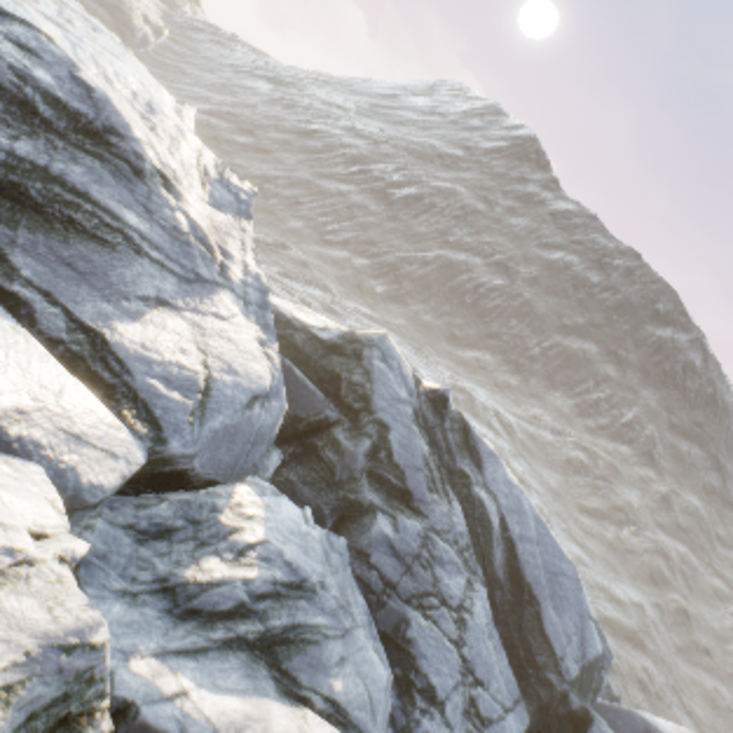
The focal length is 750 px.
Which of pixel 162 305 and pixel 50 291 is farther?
pixel 162 305

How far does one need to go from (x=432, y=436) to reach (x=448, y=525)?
9.73 ft

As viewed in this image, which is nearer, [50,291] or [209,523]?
[50,291]

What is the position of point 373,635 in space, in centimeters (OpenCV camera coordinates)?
(23, 511, 1613)

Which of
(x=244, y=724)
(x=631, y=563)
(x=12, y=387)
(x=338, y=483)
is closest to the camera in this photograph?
(x=12, y=387)

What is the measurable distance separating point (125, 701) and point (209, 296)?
7831 millimetres

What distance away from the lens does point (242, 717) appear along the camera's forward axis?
39.9ft

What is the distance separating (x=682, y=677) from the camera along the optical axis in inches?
2203

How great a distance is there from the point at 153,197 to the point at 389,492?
9.94 metres

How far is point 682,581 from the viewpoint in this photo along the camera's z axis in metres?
69.7

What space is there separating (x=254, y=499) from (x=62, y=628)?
28.5 feet

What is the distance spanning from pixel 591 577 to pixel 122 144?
49.0m

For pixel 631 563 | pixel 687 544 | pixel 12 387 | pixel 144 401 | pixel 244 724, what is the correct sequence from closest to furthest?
1. pixel 12 387
2. pixel 244 724
3. pixel 144 401
4. pixel 631 563
5. pixel 687 544

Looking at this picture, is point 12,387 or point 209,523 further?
point 209,523

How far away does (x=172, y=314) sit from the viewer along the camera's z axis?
49.1 ft

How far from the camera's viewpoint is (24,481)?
907 cm

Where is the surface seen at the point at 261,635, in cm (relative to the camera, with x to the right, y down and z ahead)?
(-168, 431, 1380)

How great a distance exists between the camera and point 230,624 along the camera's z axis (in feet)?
44.0

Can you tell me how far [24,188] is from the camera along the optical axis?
13.3m

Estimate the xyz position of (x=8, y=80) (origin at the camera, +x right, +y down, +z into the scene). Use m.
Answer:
(-6.37, -5.16, 13.18)

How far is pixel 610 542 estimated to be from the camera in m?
66.0

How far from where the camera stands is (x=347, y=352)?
23180 millimetres

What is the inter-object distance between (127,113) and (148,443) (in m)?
7.44
